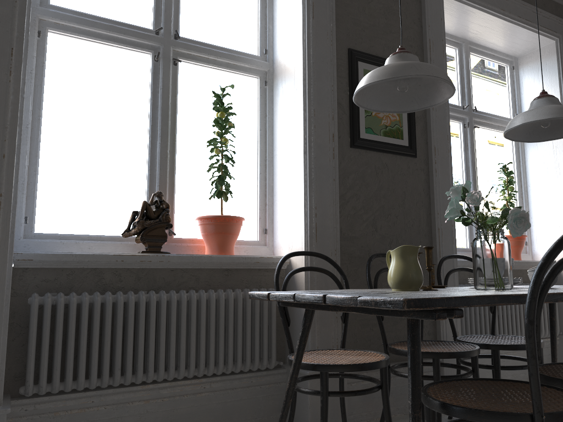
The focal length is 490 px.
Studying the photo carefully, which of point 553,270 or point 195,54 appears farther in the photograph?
point 195,54

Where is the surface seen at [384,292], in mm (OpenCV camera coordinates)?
(275, 273, 1631)

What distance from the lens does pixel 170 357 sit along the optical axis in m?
2.30

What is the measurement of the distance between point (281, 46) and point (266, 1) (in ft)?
1.24

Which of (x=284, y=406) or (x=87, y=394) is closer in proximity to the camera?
(x=284, y=406)

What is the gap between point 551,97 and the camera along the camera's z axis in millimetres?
2250

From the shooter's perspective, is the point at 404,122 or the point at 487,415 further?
the point at 404,122

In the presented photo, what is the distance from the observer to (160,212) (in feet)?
8.14

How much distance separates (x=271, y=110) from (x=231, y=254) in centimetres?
98

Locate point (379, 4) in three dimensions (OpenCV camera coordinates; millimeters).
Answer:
(492, -1331, 3131)

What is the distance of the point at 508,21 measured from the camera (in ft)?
12.6

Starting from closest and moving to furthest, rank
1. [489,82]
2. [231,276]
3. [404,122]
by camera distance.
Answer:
[231,276] < [404,122] < [489,82]

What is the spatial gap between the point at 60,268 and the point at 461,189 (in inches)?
69.5

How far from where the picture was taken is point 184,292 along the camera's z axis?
2371 mm

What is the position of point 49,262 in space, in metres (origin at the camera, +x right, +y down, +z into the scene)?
(-1.12, 0.23, 2.15)

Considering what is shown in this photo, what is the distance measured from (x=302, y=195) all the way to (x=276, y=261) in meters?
0.39

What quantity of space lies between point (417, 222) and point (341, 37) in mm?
1232

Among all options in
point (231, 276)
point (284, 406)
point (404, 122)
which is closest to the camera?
point (284, 406)

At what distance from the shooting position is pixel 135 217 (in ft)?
8.04

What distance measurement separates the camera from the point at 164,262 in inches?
94.0

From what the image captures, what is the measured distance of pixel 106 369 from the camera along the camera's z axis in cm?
215

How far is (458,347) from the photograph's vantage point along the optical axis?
2.36 metres

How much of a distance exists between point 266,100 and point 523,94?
2594 mm
